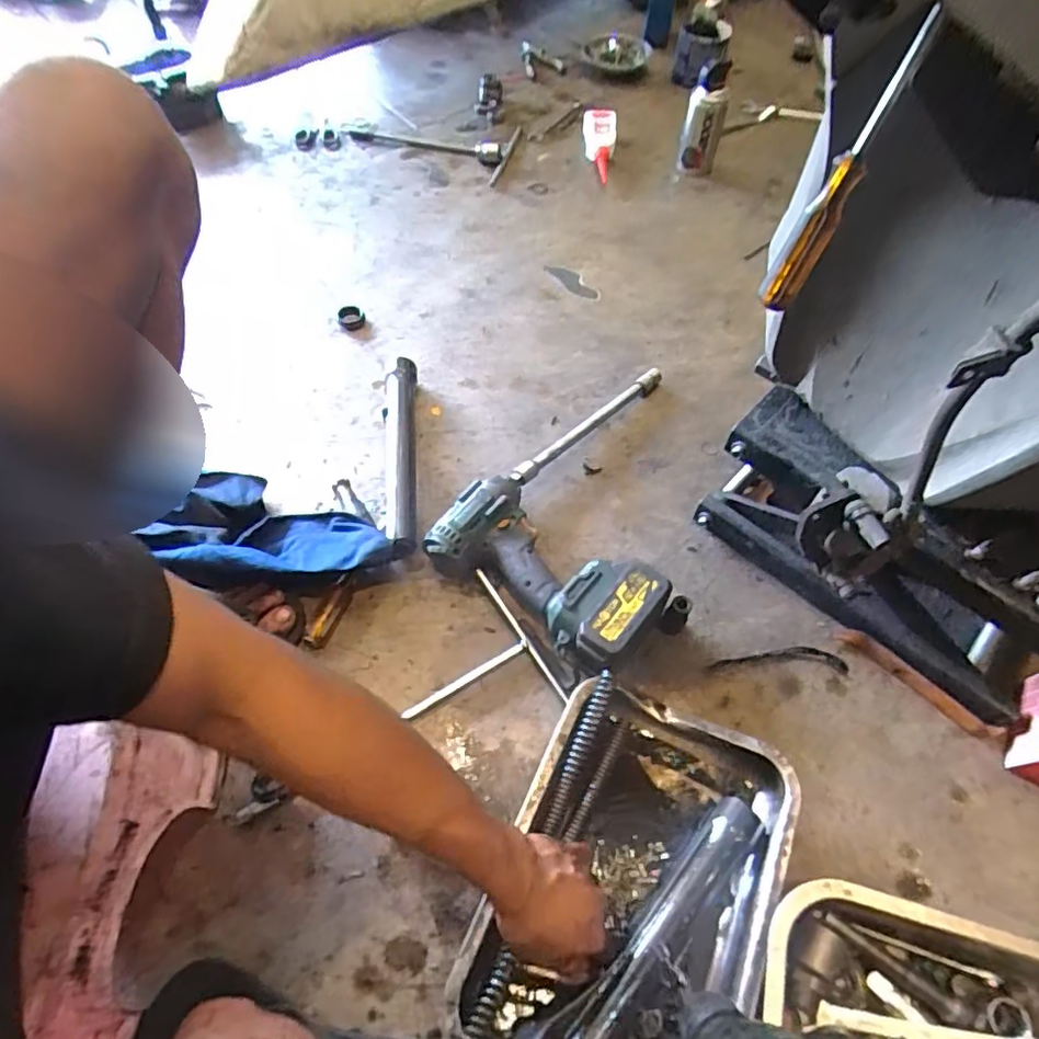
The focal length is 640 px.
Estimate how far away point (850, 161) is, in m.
0.401
